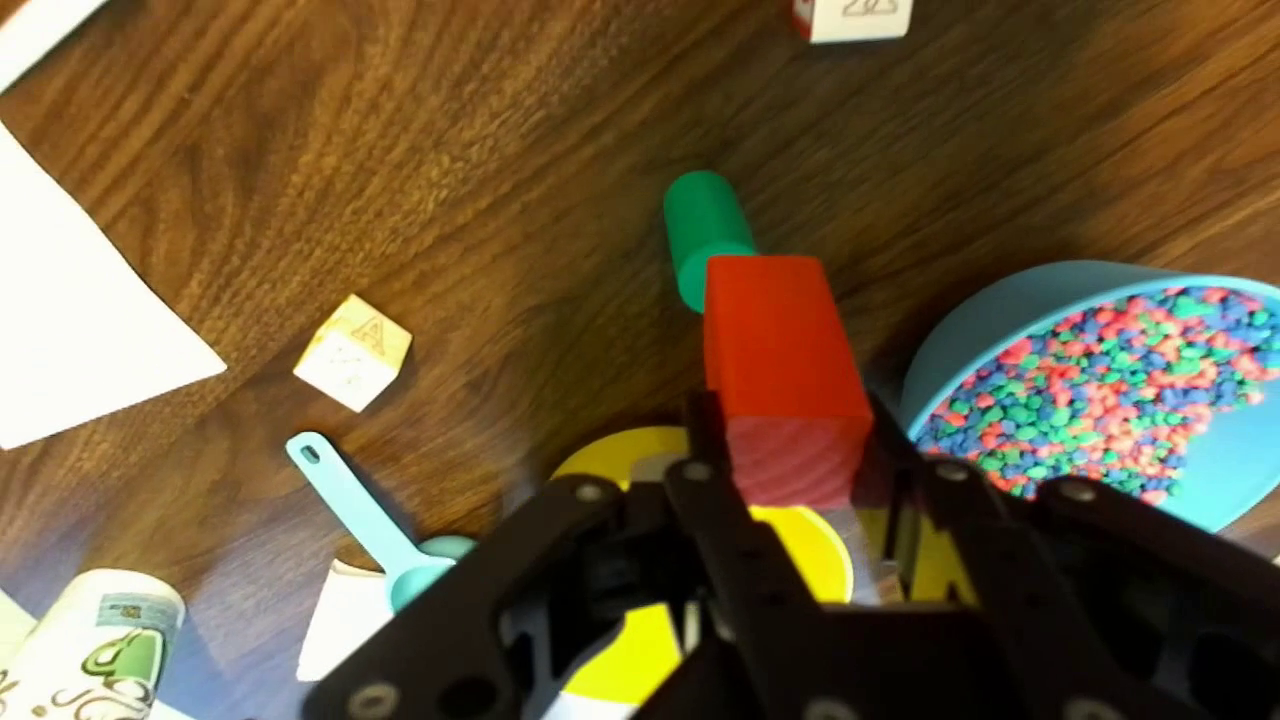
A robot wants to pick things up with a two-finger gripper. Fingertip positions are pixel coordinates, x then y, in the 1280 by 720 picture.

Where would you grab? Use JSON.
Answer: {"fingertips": [[331, 526], [437, 487]]}

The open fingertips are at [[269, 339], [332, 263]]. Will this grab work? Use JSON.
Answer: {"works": false, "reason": "slips"}

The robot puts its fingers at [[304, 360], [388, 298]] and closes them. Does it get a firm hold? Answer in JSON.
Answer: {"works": true}

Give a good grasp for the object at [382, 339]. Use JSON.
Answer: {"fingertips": [[295, 286], [417, 390]]}

